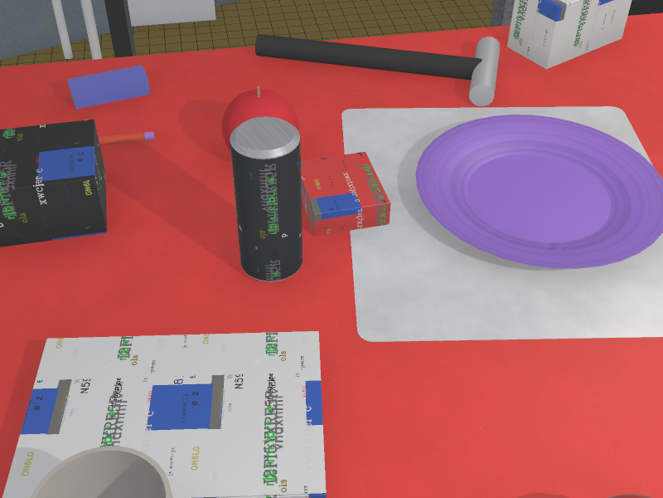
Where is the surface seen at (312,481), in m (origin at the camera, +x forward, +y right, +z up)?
(0.534, -0.012, -0.150)

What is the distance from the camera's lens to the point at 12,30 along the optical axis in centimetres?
278.7

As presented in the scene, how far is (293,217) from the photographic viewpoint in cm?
65.8

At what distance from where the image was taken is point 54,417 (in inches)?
22.44

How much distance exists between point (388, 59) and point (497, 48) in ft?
0.425

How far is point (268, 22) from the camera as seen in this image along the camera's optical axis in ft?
9.986

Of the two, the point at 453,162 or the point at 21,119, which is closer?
the point at 453,162

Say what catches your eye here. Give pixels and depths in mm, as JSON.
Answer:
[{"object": "hammer", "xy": [394, 61], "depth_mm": 938}, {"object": "can", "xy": [268, 197], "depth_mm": 632}]

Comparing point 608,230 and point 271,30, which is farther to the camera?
point 271,30

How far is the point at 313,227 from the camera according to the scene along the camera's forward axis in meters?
0.736

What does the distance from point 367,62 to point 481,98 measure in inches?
5.47

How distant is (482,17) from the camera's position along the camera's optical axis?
10.133ft

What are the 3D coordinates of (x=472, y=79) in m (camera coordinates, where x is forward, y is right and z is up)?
(0.908, 0.155, 0.186)

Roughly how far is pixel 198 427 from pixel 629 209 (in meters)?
0.440

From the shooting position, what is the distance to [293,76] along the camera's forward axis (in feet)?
3.106

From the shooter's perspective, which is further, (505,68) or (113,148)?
(505,68)

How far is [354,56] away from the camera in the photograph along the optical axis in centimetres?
94.5

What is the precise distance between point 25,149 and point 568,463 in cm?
51.7
